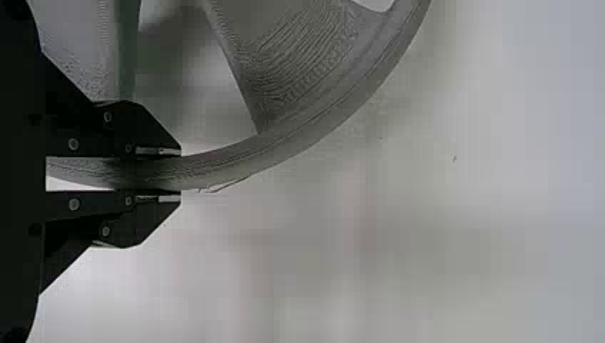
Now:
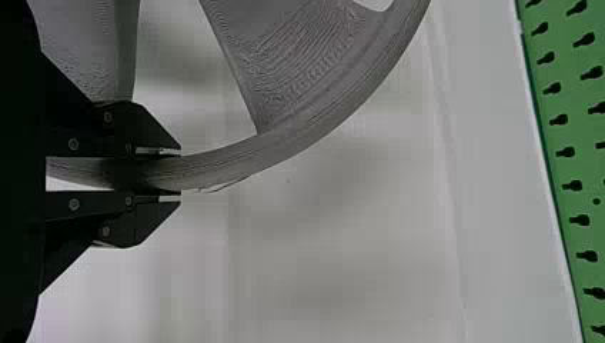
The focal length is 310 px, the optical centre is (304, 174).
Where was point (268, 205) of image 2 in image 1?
[421, 193]
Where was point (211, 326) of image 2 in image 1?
out of view
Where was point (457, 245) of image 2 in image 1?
out of view
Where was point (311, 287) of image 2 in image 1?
[478, 324]
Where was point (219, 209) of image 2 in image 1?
[347, 195]
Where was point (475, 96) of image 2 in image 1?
out of view
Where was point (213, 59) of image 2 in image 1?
out of view
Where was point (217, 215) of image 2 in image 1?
[345, 203]
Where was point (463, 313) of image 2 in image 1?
out of view
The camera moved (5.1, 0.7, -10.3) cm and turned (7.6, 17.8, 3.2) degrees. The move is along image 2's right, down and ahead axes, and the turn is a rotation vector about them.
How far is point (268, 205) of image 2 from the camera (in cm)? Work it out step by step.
In image 1: (421, 193)
Lens distortion: small
With the camera's turn undone = (421, 193) rotated by (-7.6, -17.8, -3.2) degrees = (322, 229)
Parallax in x = 322 − 268 = 54 px
Pixels from centre = 322 − 304 = 18 px
Depth = (focal length × move right − pixels from centre × move ahead) / parallax = (310 × 5.1 − 18 × (-10.3)) / 54 = (1581 − (-185.4)) / 54 = 1766.4 / 54 = 32.7 cm
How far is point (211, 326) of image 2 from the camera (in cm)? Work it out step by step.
In image 1: out of view, so can't triangulate
Estimated depth ≈ 29.1 cm
